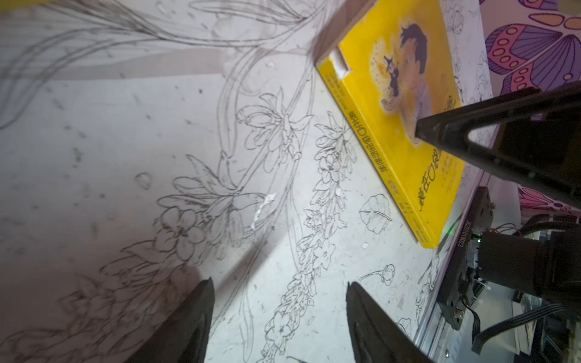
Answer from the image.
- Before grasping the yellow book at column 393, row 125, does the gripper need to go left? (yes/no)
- no
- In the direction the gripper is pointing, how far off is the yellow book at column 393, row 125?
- about 9.9 centimeters
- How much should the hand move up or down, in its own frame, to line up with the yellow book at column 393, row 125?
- 4.9 centimeters up
